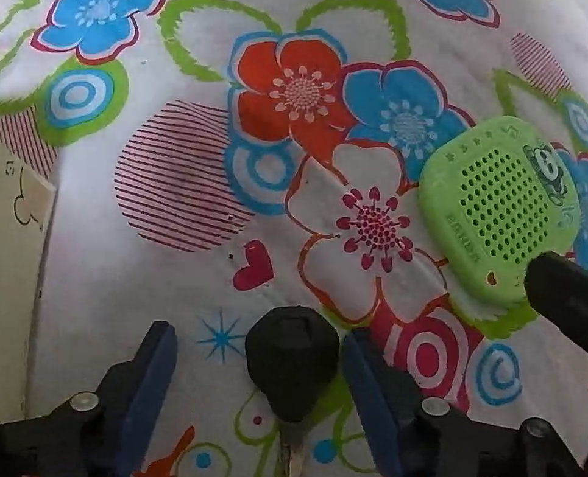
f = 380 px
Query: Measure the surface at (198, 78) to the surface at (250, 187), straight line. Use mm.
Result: approx 59 mm
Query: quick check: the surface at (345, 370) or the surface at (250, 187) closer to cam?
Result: The surface at (345, 370), I think.
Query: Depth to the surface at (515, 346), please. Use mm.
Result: Looks like 134 mm.
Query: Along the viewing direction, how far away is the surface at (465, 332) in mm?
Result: Maybe 133 mm.
